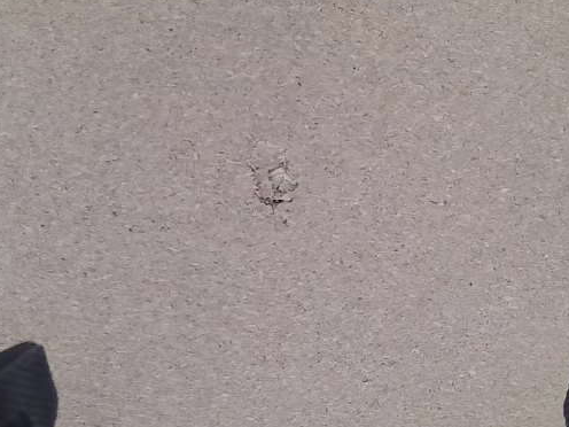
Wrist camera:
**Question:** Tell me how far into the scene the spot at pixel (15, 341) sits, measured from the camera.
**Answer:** 19.0 centimetres

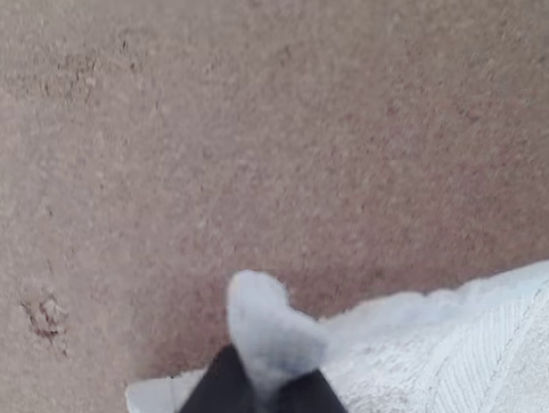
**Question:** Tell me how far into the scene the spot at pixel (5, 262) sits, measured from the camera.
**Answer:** 17.4 centimetres

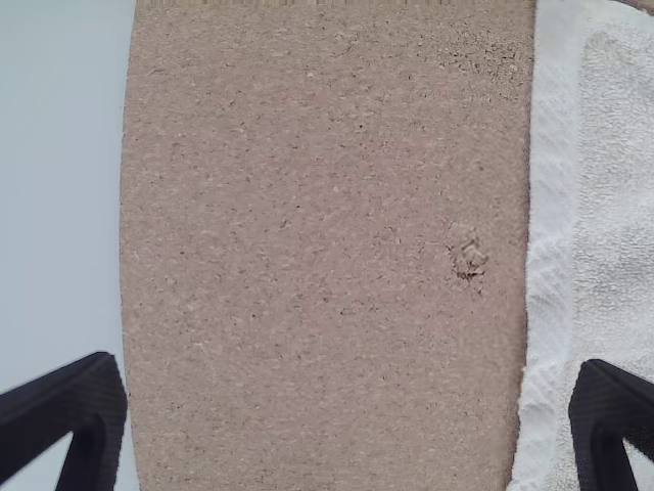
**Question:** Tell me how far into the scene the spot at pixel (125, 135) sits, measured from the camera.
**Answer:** 17.9 centimetres

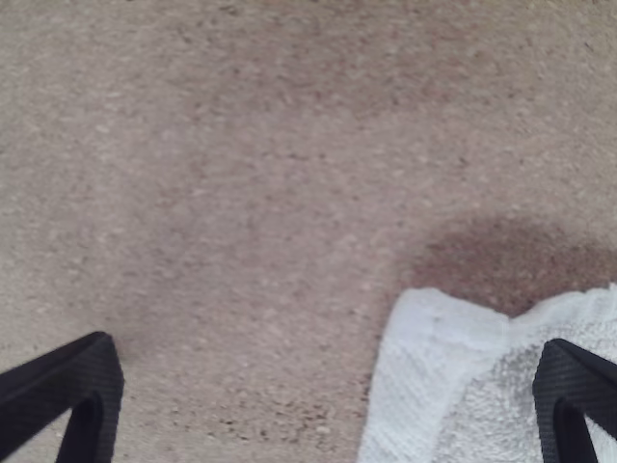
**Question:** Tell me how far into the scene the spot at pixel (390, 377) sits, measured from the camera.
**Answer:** 10.9 centimetres

